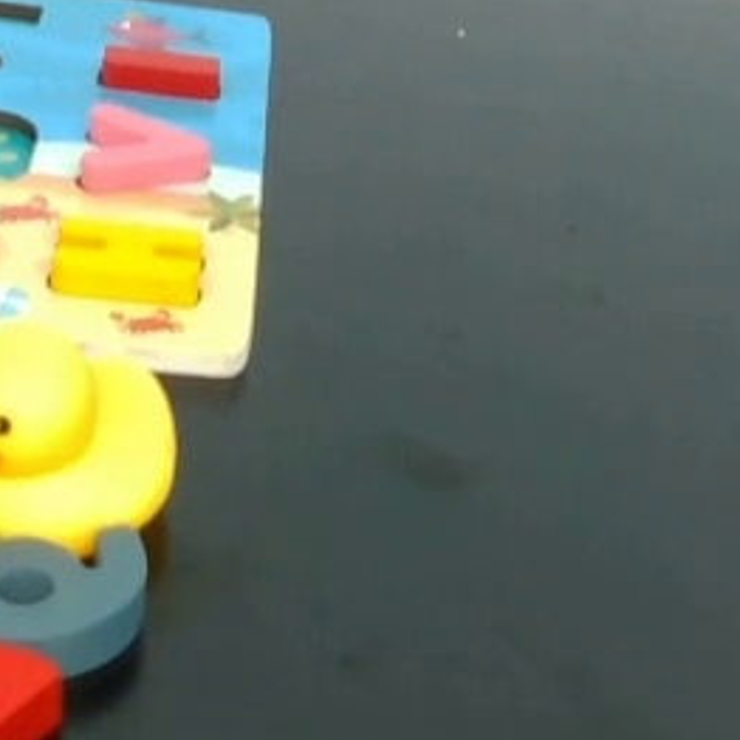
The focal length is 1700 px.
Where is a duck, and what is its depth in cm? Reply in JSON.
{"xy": [55, 439], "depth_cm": 26.9}
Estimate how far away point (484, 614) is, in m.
0.29
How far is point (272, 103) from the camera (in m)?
0.41
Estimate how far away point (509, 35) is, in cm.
45.6
